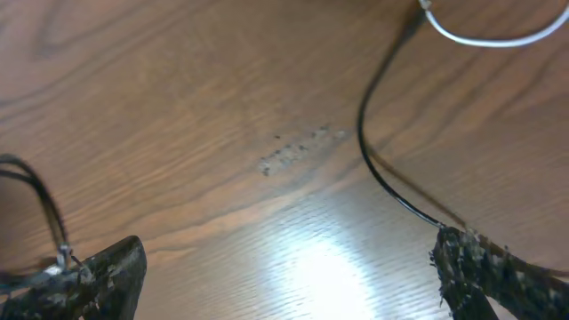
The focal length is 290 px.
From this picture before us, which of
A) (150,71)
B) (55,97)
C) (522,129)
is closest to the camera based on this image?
(522,129)

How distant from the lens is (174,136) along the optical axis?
0.276m

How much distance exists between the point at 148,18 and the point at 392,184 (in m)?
0.265

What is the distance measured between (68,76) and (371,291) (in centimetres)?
36.1

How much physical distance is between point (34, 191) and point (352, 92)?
355 mm

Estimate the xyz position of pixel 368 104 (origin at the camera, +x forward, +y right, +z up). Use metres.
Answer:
(0.241, 0.072, 0.045)

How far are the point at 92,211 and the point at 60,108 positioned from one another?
0.367 feet

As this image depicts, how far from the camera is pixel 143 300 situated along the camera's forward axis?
31.6 centimetres

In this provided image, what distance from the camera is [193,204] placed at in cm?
28.5

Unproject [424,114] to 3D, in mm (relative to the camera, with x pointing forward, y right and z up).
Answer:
(235, 116, 36)

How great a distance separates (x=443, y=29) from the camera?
22.2 cm

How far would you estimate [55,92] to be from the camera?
0.291 metres

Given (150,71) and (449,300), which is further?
(150,71)

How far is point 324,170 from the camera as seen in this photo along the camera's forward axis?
0.256 m

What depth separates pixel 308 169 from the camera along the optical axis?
0.259 m

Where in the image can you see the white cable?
(484, 41)

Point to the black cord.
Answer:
[363,146]

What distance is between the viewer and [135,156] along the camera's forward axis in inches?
11.33

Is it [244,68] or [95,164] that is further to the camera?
[95,164]
